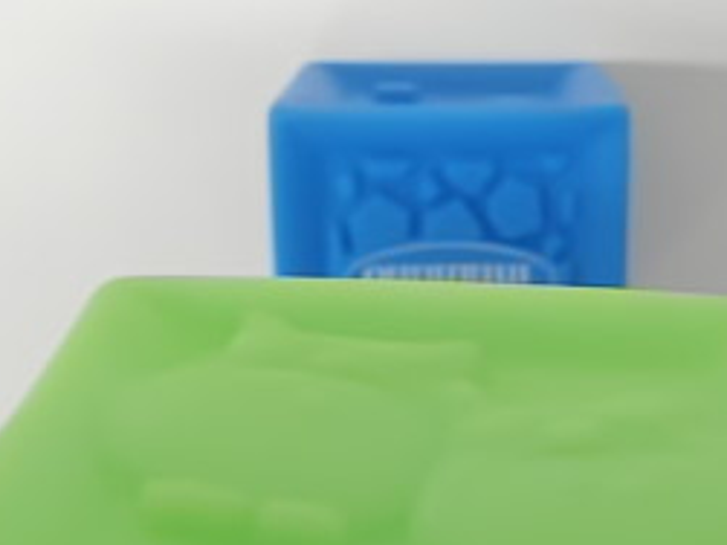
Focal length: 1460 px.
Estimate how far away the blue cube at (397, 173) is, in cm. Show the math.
Physical span ≈ 5.3 cm
Opposite edges: (273, 173), (627, 173)
Apparent span = 627 - 273 = 354 px
Distance = focal length · physical span / apparent span = 1460 · 5.3 / 354 = 21.9 cm
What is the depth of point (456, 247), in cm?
22.4
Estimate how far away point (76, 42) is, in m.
0.266
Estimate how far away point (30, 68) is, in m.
0.267
